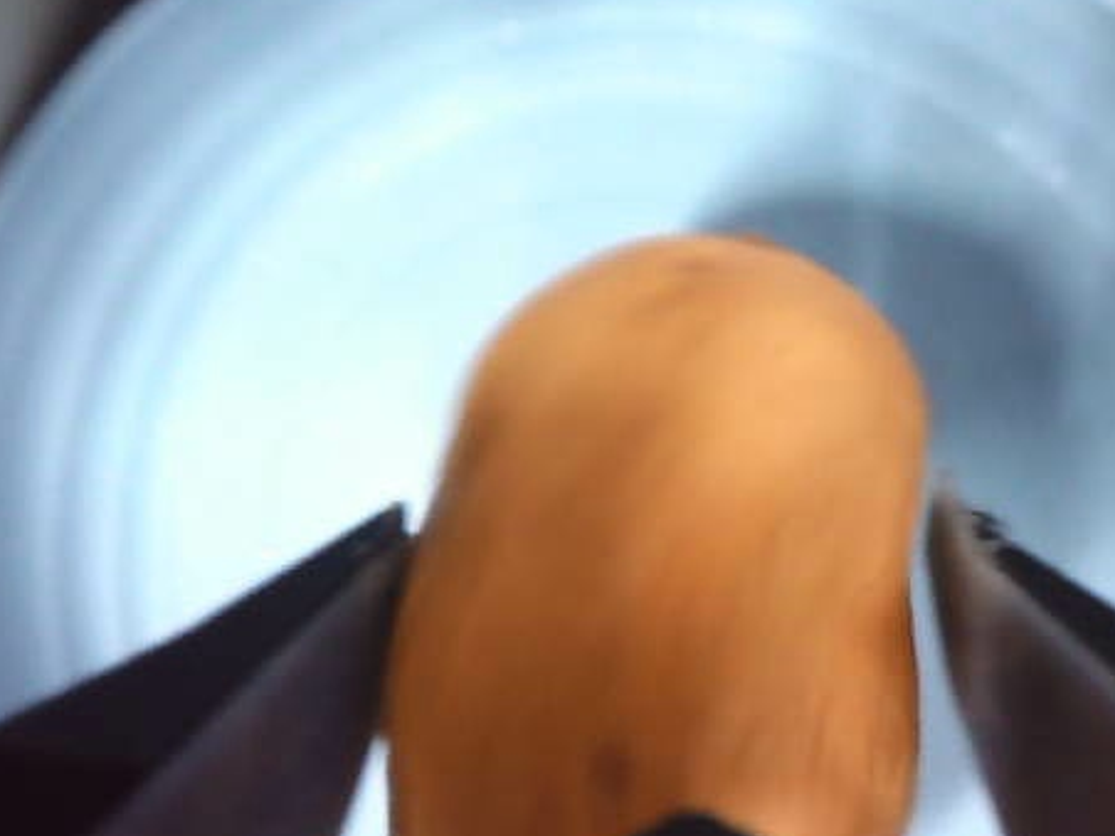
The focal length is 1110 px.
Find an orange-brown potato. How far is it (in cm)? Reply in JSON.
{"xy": [652, 622], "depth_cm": 9.6}
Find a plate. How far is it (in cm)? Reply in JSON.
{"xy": [484, 62], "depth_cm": 15.2}
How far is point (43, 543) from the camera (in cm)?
16.7
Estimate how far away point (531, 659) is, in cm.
9.7
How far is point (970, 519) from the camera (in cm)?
12.7
